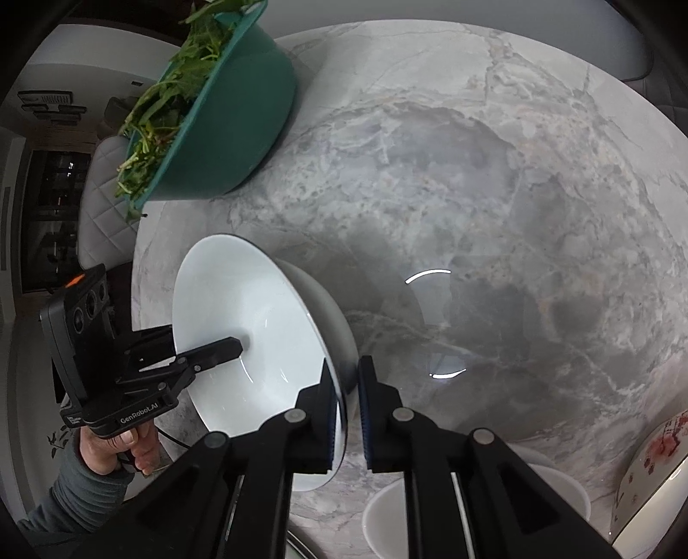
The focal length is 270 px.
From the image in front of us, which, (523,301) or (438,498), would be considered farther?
(523,301)

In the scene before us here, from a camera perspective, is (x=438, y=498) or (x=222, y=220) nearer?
(x=438, y=498)

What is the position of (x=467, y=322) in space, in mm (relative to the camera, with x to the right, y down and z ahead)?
(62, 12, 122)

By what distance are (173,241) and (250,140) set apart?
18.7 cm

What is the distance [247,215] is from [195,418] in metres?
0.301

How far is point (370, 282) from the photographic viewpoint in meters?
0.147

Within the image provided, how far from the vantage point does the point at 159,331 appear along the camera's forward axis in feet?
0.565

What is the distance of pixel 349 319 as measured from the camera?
15.5cm

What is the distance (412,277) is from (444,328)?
0.031 metres

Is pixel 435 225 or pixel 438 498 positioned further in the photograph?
pixel 435 225

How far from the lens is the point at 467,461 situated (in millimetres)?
61

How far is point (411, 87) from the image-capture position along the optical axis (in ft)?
0.385

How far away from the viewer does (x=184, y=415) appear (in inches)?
13.04

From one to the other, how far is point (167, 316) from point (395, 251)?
12.21 inches

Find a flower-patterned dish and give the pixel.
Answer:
[649, 464]

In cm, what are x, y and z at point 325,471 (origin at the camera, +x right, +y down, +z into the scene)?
(-0.6, 5.1, 6.5)

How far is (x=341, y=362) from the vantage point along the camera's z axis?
106 mm

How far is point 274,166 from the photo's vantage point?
0.568 feet
